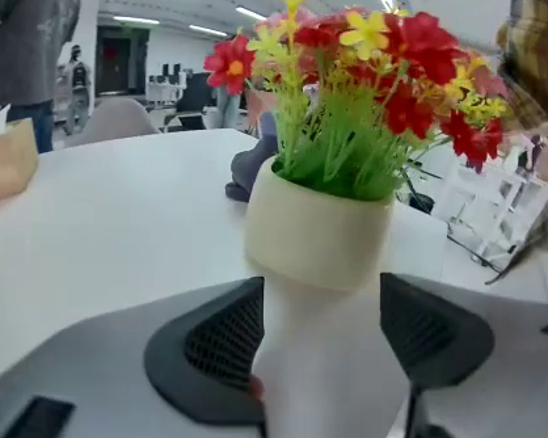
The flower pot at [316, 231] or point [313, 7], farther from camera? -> Point [313, 7].
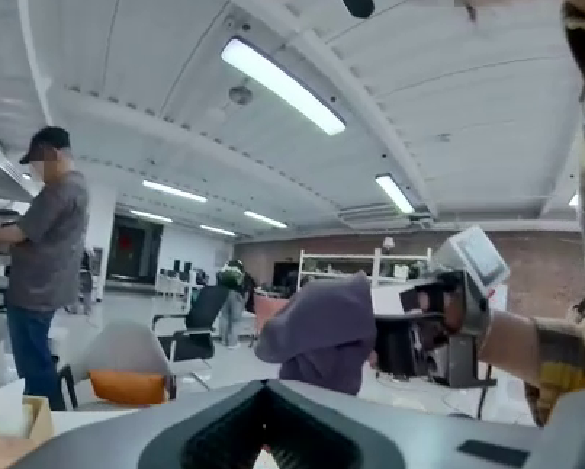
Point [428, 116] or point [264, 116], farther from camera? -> Point [264, 116].
